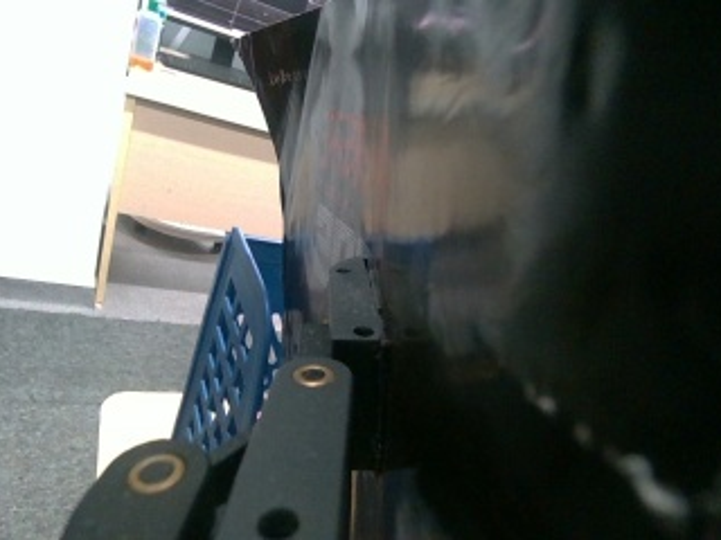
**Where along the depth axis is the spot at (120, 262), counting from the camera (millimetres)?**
Around 1708 millimetres.

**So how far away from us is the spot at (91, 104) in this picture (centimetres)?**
Around 119.7 centimetres.

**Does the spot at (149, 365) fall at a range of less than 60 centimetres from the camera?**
No.

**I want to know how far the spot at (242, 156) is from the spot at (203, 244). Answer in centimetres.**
Around 70.2 centimetres.

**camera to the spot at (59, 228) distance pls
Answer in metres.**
Around 1.317 metres.

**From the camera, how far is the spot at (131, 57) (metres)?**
Around 1.215 metres.

